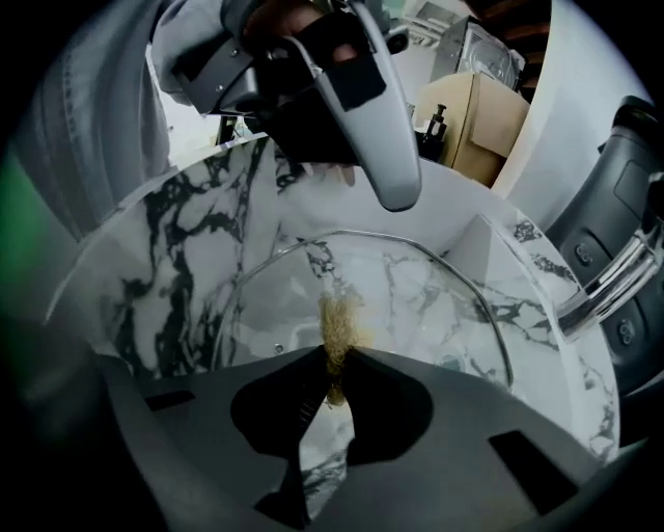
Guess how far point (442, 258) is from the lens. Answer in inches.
11.2 in.
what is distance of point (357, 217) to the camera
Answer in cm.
23.7 cm.
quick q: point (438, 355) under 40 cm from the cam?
Yes.
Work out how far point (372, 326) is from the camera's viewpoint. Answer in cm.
19.3 cm.
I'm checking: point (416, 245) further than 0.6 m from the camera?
No.
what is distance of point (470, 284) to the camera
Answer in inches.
8.0 in.
